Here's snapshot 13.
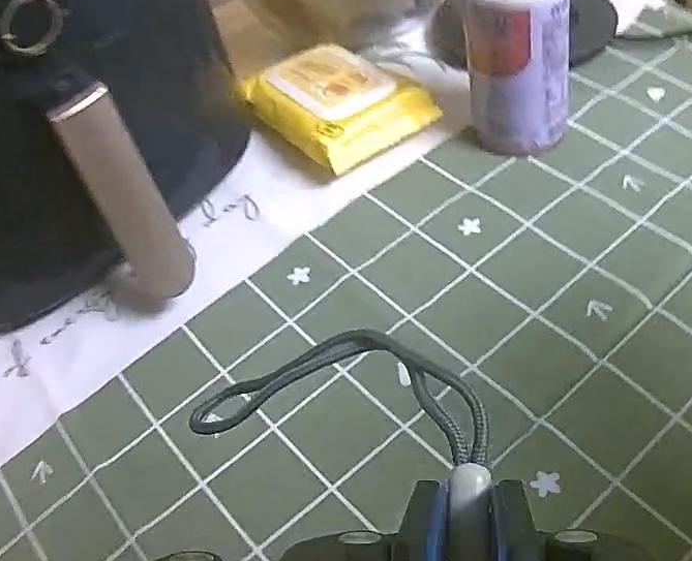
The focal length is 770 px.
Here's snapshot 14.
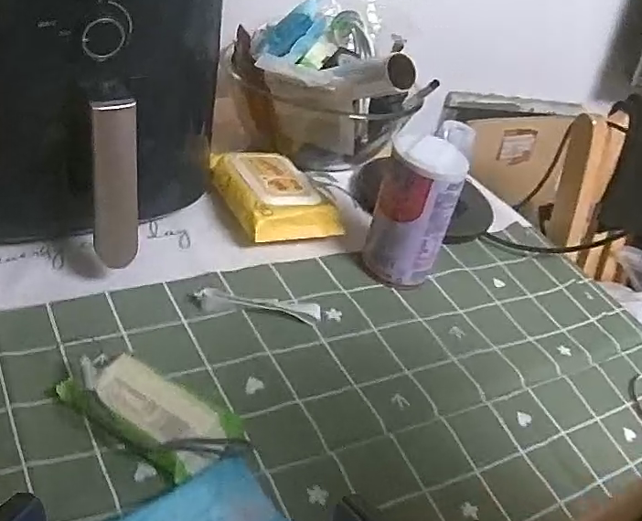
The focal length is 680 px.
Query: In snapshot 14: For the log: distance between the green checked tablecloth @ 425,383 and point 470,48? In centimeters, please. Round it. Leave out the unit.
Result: 78
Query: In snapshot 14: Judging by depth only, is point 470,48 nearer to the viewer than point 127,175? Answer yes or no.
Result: no
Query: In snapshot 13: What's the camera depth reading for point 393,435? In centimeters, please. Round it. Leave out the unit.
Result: 38
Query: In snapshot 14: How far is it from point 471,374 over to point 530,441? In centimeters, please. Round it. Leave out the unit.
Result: 7
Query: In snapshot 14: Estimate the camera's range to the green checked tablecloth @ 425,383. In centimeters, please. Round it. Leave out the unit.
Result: 52
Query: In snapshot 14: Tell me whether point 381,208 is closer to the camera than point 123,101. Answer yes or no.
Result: no
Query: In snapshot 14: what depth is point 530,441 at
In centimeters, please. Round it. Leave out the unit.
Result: 50
